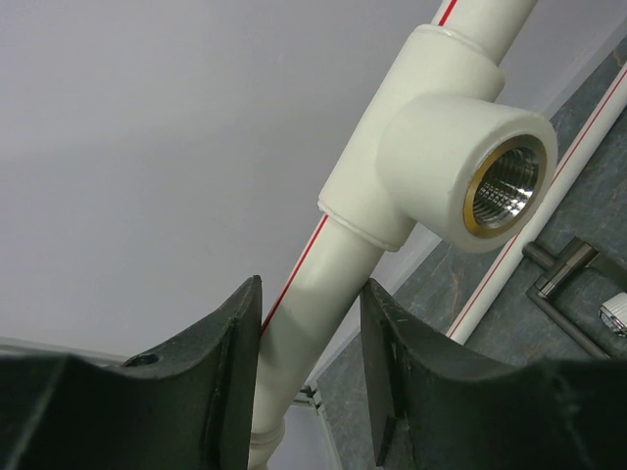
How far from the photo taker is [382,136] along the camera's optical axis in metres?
0.12

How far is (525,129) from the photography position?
9.4cm

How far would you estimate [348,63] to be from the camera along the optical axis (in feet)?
1.44

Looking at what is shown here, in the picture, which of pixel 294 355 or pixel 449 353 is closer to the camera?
pixel 449 353

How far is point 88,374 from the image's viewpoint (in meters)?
0.04

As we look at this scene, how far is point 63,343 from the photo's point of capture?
21.80 inches

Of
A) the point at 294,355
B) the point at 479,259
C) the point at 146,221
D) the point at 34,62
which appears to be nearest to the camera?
the point at 294,355

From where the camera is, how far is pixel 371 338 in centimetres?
11.1

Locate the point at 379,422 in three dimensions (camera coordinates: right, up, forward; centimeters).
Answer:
(1.5, -4.7, 9.7)

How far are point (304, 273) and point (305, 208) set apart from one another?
407 mm

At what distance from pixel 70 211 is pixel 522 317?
1.814 ft

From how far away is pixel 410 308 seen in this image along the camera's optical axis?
1.982 ft

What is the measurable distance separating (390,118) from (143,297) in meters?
0.52

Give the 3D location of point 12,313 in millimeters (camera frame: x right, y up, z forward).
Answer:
(-407, -102, 503)

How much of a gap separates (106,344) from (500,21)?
640 mm

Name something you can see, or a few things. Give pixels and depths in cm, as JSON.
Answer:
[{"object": "pipe", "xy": [346, 253], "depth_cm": 12.6}]

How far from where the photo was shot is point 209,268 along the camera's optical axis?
1.801 feet

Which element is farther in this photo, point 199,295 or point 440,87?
point 199,295
